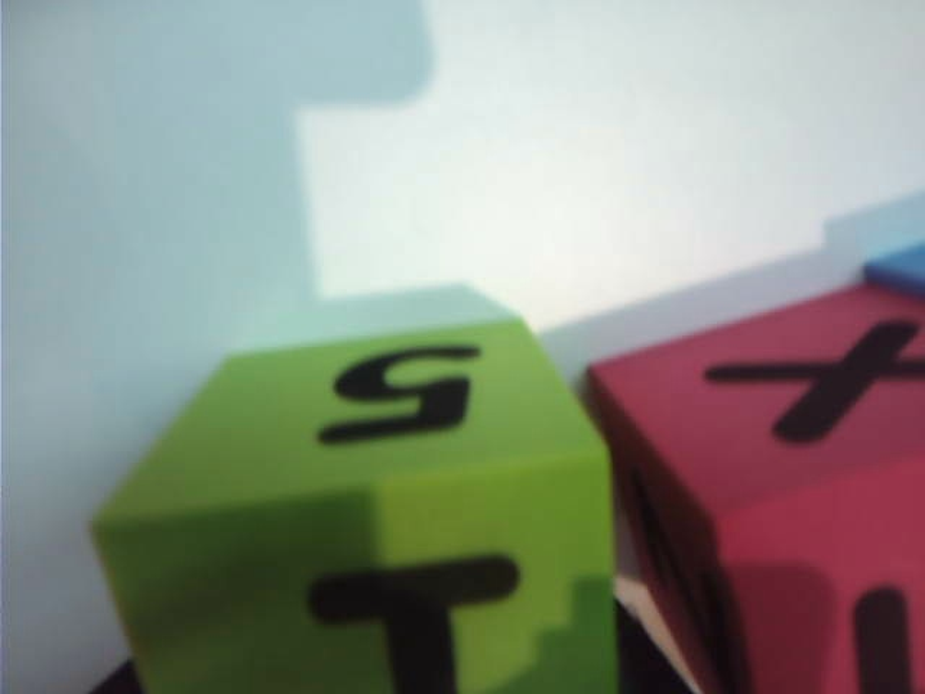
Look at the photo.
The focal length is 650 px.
Lateral offset, tool tip to the blue block at [901, 271]?
A. right by 3.1 inches
B. left by 3.1 inches

A

Is the gripper going to be short of the blue block at [901, 271] even after moving 0.86 inches in the direction it points?
A. Yes
B. No

A

In the hand cam, gripper up or down to aim squarely at the blue block at [901, 271]?
A. down
B. up

B

